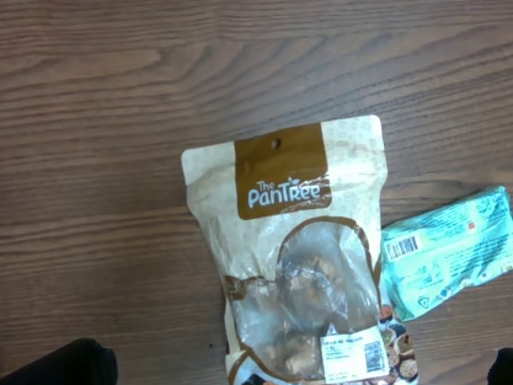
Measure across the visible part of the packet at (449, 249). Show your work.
Actual size ~ 6.7 cm
Endpoints: (435, 209), (463, 287)
Size in the image = sqrt((463 - 435)**2 + (287 - 209)**2) = 83 px
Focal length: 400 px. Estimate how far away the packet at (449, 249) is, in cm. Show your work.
Distance from the camera = focal length * actual size / size in the image = 400 * 6.7 / 83 = 32.3 cm
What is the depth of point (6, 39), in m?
0.296
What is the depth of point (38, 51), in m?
0.299
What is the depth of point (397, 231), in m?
0.319
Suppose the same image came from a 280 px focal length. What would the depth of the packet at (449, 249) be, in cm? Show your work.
Distance from the camera = focal length * actual size / size in the image = 280 * 6.7 / 83 = 22.6 cm
